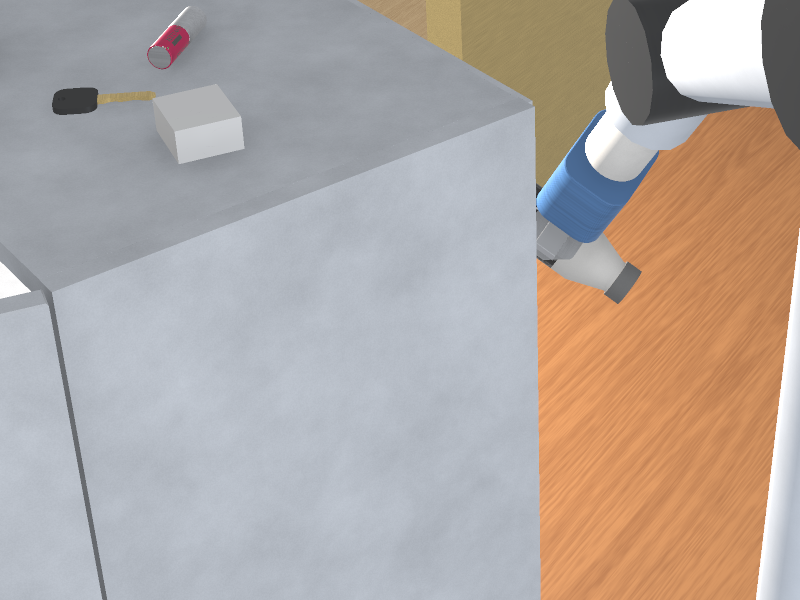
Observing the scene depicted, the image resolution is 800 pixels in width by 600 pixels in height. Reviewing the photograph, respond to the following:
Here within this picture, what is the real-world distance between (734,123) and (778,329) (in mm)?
438

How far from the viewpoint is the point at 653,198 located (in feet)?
7.032

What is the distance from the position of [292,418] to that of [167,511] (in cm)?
7.7

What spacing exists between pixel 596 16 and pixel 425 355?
2512mm

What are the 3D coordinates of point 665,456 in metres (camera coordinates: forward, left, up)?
(1.755, -0.245, -0.145)

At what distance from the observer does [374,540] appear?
102.4 cm

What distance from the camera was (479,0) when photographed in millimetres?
3048

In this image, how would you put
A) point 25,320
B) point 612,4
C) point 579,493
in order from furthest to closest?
1. point 579,493
2. point 612,4
3. point 25,320

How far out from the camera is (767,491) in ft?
5.596

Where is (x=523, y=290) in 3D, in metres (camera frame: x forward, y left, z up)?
(1.006, -0.065, 0.005)

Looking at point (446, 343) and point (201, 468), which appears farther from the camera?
point (446, 343)

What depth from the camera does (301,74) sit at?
99.5 cm

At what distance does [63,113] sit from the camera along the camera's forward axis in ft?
3.182

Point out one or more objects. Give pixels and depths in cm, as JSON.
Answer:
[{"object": "battery", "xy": [176, 37], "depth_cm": 101.1}, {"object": "block", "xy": [198, 123], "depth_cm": 91.7}]

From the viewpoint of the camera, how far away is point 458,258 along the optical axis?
96.7cm

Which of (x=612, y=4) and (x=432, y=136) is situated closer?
(x=432, y=136)

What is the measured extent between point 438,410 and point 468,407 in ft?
0.068

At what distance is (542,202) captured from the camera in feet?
4.392
